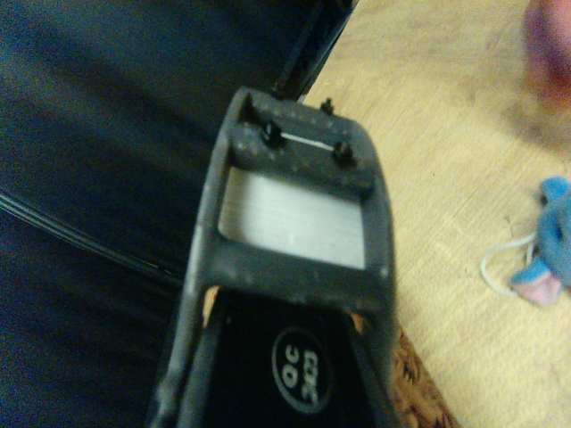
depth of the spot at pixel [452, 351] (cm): 14.9
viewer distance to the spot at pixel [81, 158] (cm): 58.0
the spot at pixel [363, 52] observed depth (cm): 45.8
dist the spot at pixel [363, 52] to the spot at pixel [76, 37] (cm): 56.1
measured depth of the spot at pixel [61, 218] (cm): 59.4
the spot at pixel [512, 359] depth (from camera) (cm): 12.4
